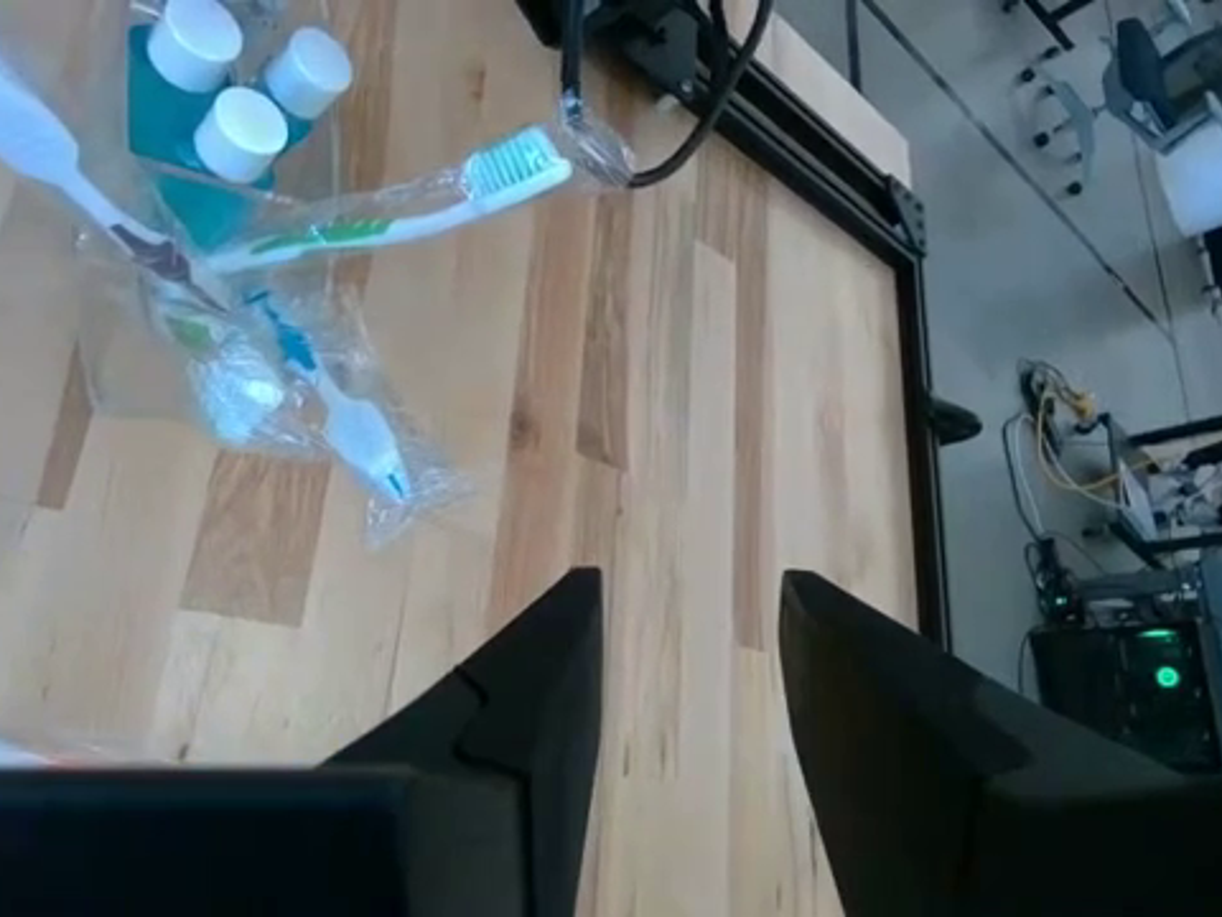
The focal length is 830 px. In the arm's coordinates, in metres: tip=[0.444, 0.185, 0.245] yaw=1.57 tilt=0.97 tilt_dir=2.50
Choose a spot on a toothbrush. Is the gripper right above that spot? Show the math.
Toothbrush: pixel (507, 166)
Where the gripper would land: (164, 702)
Error right in the picture ≈ 0.012 m
Error up in the picture ≈ 0.123 m
Picture right, in the arm's axes = (cos(yaw), sin(yaw)) = (cos(1.57), sin(1.57)) = (0.001, 1.000)
Picture up, in the arm's axes = (-sin(yaw), cos(yaw)) = (-1.000, 0.001)
Move = error right · picture right + error up · picture up = 0.012 · (0.001, 1.000) + 0.123 · (-1.000, 0.001) = (-0.123, 0.012) m
Target = tip + move = (0.444, 0.185) + (-0.123, 0.012) = (0.321, 0.197) m
Distance to move = √((-0.123)² + 0.012²) = 0.124 m
Lined up (within 0.02 m)? 0.124 ≥ 0.02, so no
